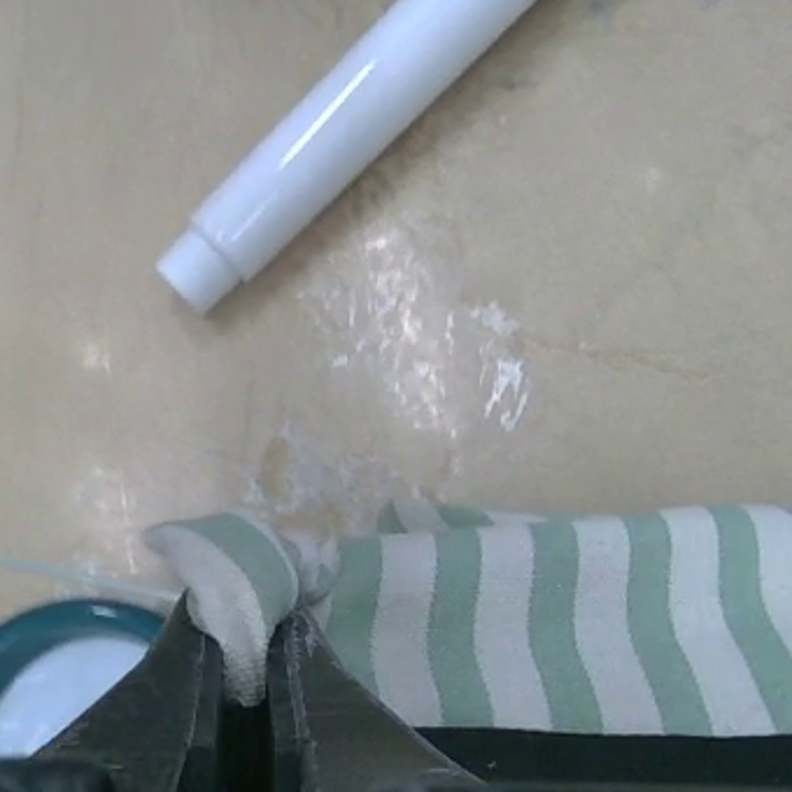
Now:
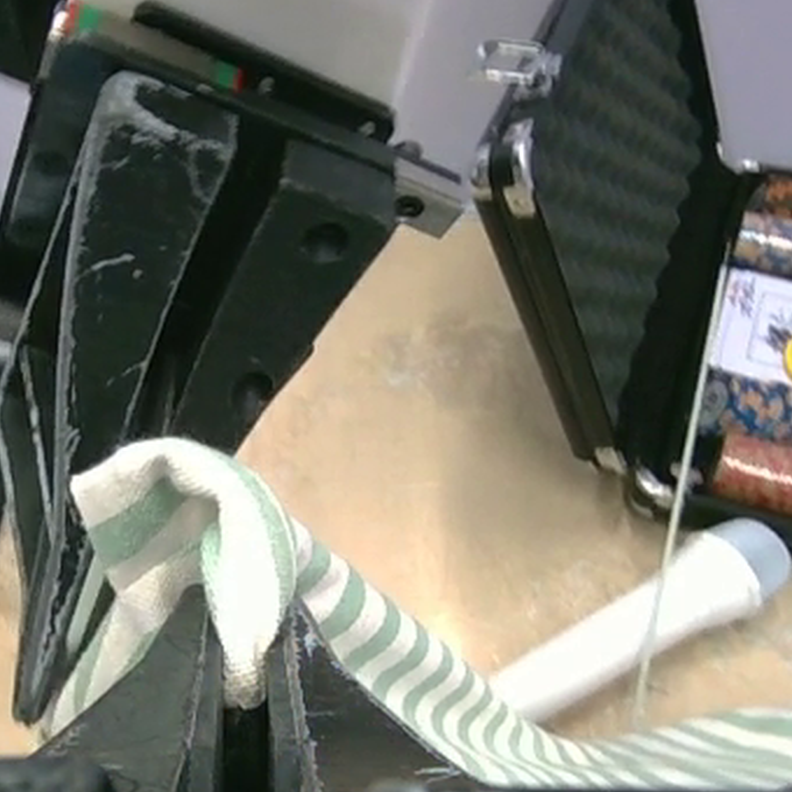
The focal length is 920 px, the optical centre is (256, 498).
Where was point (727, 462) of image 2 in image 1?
out of view
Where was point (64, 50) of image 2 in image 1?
moved
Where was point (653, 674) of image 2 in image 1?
[508, 62]
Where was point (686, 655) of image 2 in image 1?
[550, 25]
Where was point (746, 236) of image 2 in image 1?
out of view
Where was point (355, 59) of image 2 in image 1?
out of view
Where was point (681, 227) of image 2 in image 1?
out of view
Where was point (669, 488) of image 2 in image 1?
out of view
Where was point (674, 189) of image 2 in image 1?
out of view
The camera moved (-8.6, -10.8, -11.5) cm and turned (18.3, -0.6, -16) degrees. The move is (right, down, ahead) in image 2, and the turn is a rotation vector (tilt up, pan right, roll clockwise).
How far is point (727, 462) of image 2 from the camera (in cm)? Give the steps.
Match in image 1: out of view, so can't triangulate
Estimated depth ≈ 49.4 cm
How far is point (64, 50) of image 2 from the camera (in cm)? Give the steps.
Match in image 1: it moved, so can't triangulate
Estimated depth ≈ 14.3 cm
